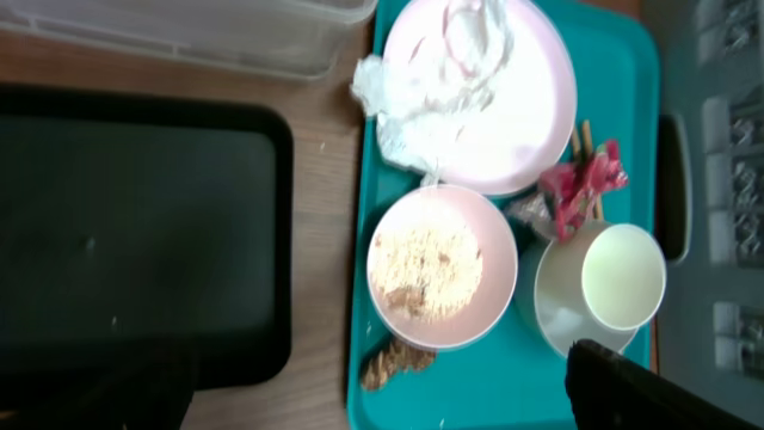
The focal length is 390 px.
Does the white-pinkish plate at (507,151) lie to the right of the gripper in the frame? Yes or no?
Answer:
Yes
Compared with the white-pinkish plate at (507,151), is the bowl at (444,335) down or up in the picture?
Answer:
down
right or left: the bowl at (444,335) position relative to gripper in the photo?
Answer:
right
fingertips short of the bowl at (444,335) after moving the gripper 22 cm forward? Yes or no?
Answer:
No
